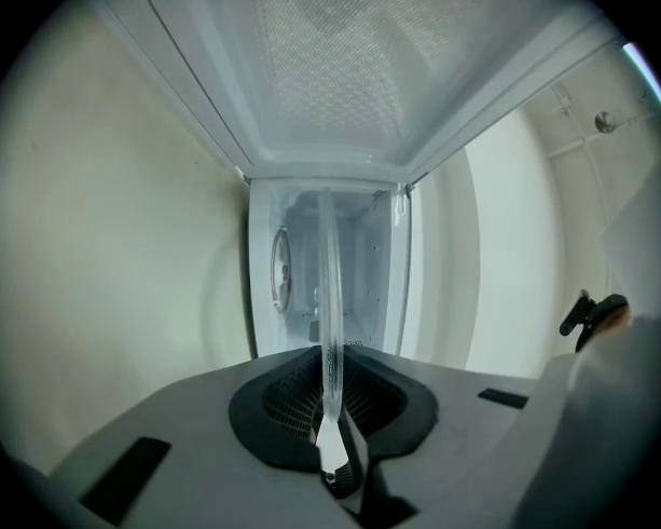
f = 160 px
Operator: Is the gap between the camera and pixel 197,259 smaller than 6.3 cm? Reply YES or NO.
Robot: NO
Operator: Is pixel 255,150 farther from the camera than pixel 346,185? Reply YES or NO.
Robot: NO
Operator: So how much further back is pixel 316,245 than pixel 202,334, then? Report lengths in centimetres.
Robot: 35.3 cm
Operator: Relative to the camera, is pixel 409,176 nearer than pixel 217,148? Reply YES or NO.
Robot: NO
